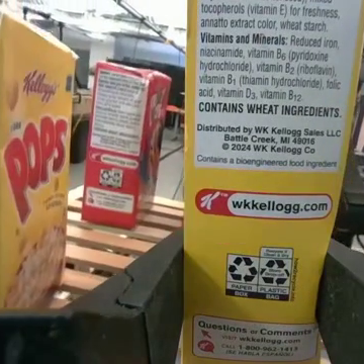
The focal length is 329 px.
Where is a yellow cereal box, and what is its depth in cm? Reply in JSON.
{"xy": [269, 182], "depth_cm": 8.1}
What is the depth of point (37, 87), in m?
0.123
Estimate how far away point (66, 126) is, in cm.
15.8
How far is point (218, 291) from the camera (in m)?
0.088
